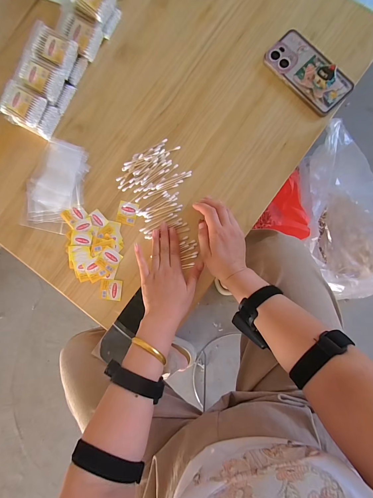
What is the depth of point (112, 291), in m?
0.48
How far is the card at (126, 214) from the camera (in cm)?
48.1
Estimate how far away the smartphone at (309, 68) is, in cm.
44.9
